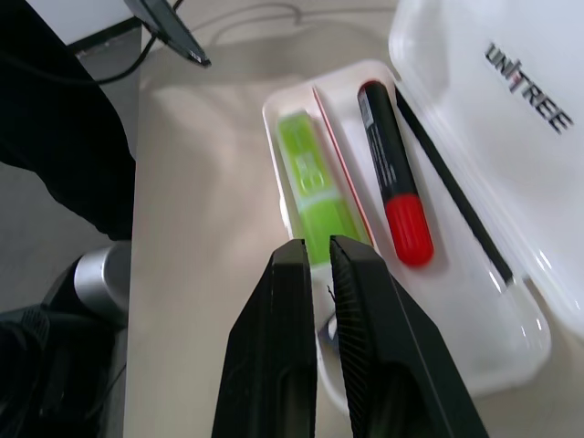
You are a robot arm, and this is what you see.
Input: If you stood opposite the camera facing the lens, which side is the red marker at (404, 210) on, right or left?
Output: Left
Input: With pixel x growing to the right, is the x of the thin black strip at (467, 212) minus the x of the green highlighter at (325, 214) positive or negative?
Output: Positive
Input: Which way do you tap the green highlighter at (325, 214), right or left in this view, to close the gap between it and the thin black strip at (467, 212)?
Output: Right
